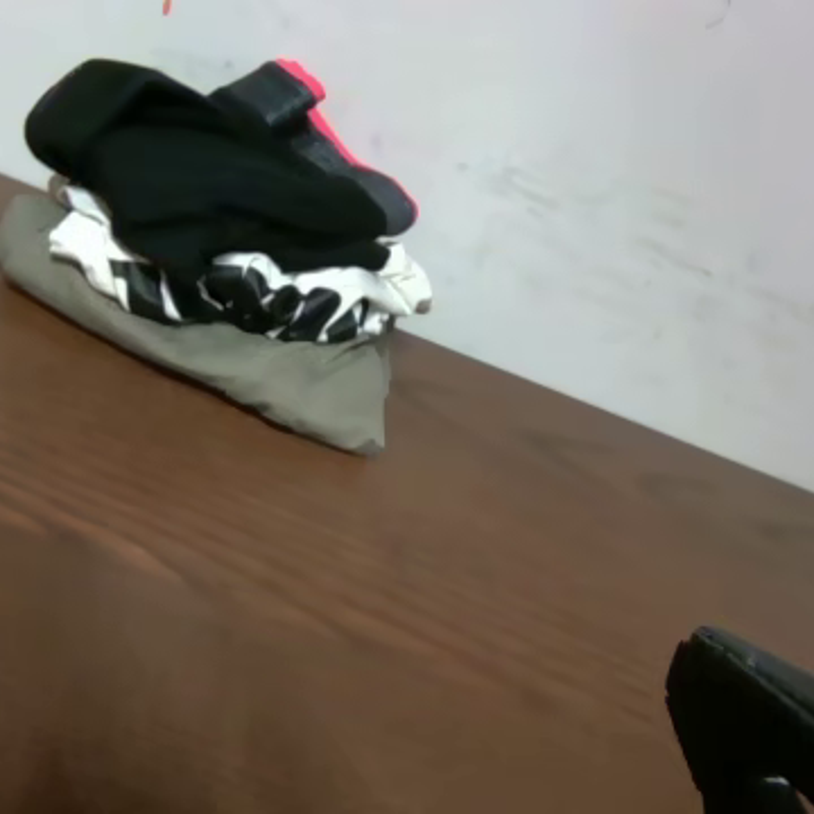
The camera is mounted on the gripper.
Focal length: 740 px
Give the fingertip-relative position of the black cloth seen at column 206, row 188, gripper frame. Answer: 7.1 centimeters left / 0.0 centimeters up / 36.1 centimeters forward
